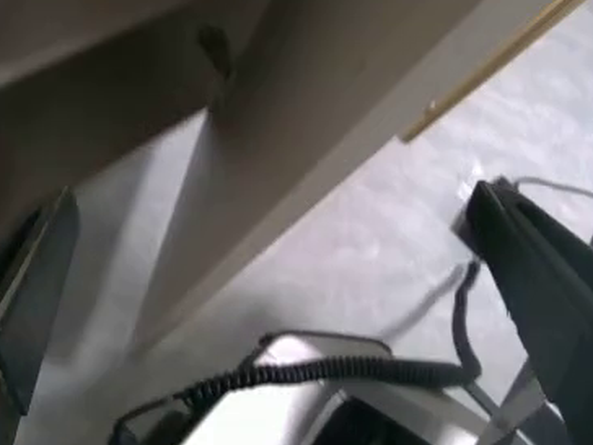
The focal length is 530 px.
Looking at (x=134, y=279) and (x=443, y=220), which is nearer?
(x=134, y=279)

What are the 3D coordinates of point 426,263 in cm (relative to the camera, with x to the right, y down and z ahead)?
(24.4, 7.8, 105.1)

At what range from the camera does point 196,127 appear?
3.001ft

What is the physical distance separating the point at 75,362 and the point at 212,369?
0.193m

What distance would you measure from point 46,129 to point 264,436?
455mm

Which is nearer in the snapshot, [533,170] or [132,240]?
[132,240]

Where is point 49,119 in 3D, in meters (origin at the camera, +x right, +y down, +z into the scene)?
(-0.319, -0.133, 0.652)

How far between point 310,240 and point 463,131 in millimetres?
541

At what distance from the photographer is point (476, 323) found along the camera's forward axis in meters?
1.055

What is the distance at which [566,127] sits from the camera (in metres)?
1.559

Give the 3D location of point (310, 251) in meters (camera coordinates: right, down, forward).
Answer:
(0.020, 0.051, 0.933)

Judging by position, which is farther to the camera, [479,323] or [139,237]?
[479,323]

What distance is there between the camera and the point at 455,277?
3.530ft

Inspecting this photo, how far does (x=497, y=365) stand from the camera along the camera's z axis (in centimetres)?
104.5

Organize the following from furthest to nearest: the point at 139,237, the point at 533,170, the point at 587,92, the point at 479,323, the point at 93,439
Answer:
the point at 587,92
the point at 533,170
the point at 479,323
the point at 139,237
the point at 93,439

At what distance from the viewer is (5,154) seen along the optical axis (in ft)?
1.983

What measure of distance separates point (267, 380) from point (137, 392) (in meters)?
0.268

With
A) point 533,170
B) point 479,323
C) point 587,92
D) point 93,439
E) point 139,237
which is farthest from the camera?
point 587,92

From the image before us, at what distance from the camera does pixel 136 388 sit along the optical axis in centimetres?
69.5

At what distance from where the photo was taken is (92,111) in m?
0.690

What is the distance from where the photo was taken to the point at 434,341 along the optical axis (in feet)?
3.244

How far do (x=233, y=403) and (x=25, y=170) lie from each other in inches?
14.82

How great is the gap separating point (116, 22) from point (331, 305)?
610 mm
